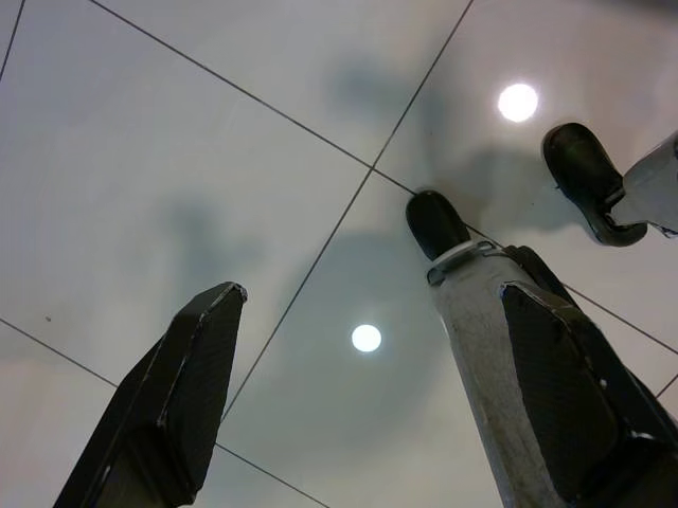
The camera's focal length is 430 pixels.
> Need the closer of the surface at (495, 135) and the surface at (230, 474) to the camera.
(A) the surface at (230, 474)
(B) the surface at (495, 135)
B
